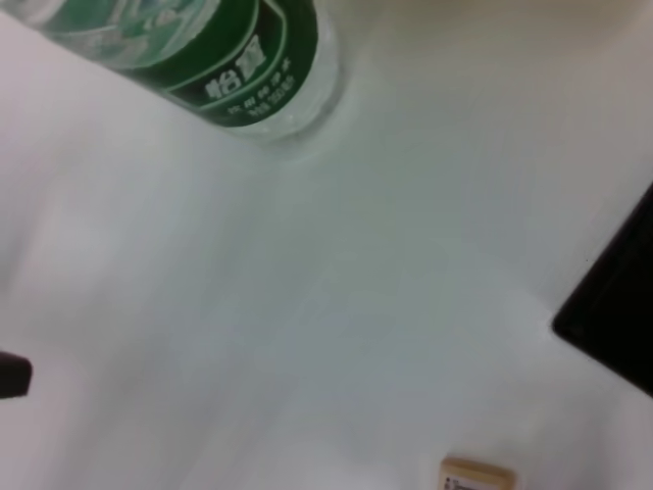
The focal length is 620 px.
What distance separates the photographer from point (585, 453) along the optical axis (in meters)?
0.19

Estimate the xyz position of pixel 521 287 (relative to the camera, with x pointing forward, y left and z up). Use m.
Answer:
(0.202, -0.061, -0.013)

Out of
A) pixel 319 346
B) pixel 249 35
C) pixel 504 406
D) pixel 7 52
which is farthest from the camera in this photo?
pixel 7 52

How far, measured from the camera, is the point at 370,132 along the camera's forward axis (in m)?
0.23

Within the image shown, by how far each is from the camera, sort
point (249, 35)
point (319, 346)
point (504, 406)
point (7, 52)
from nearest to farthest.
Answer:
point (249, 35) < point (504, 406) < point (319, 346) < point (7, 52)

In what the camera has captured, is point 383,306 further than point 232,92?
Yes

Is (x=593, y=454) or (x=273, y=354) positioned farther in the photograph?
(x=273, y=354)

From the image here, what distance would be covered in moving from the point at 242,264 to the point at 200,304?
2.4 centimetres

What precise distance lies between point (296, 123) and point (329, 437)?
11.4cm

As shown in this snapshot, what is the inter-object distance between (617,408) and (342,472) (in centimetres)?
9.3

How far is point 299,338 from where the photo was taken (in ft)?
0.76

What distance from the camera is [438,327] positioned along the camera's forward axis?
211 mm

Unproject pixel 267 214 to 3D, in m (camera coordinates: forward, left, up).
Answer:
(0.241, 0.026, 0.012)

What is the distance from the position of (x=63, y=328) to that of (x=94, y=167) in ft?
0.24

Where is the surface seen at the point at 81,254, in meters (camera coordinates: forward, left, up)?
(0.274, 0.111, -0.004)

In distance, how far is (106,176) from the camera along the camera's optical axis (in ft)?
0.90

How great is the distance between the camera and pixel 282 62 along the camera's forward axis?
0.19 metres

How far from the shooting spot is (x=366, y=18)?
0.770 ft

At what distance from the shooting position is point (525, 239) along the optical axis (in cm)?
20.4

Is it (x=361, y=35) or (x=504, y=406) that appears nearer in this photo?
(x=504, y=406)

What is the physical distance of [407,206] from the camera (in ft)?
0.72

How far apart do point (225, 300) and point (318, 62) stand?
0.10 m

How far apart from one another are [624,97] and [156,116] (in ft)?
0.60
